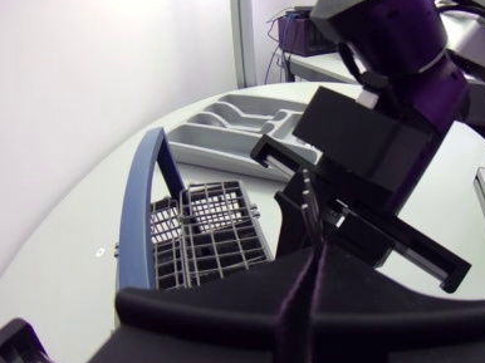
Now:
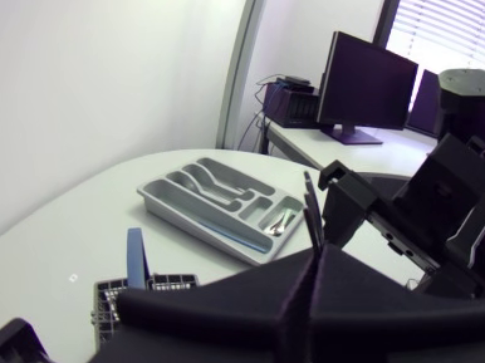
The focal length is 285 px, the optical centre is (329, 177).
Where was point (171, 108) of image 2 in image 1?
[182, 63]
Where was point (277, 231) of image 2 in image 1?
hidden
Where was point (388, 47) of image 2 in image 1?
out of view
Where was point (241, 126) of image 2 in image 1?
[261, 67]
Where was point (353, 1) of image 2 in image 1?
out of view
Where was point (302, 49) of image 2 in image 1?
out of view
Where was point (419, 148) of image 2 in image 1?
hidden
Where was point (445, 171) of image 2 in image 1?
moved
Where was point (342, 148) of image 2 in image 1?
hidden
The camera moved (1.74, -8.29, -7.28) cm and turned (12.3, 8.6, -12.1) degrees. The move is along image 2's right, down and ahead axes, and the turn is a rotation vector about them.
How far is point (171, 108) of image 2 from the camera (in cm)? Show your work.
Same point in image 1: (182, 63)
Lens distortion: too large to triangulate
Depth by eye ≈ 95.5 cm
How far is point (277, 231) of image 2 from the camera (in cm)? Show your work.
Same point in image 1: hidden, so can't triangulate
Depth by eye ≈ 65.1 cm
